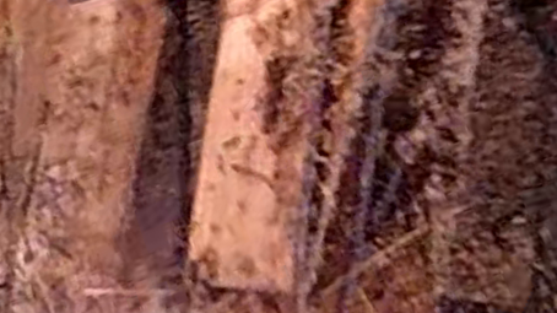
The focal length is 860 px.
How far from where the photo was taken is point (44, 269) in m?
0.880

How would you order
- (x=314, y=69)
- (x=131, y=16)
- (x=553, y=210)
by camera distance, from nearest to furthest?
(x=314, y=69) < (x=131, y=16) < (x=553, y=210)

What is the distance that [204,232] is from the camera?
87.4cm

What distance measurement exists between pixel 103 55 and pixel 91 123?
8.0cm

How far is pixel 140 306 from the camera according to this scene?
90.5cm

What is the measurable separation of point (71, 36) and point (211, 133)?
8.00 inches

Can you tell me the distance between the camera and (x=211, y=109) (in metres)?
0.911

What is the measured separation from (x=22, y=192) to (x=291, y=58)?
318mm

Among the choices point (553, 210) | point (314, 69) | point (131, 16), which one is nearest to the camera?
point (314, 69)

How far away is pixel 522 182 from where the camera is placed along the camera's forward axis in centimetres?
114.8

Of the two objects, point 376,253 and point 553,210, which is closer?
point 376,253

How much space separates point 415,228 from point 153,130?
30.8cm

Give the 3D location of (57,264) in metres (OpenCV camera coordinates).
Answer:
(-0.225, 0.109, 0.883)

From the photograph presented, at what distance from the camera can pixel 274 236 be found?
835 mm

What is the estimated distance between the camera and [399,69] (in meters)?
0.939

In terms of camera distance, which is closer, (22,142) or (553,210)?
(22,142)

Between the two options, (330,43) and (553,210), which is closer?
(330,43)

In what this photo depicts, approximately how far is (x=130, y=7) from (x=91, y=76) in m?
0.094

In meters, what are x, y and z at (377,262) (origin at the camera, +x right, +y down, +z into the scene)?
(0.101, 0.107, 0.890)

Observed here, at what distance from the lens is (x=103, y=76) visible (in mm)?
931

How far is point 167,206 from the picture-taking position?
94.0 cm

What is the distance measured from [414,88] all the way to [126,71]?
0.314 meters

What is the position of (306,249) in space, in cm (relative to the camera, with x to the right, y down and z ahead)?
(2.6, 8.9, 83.3)
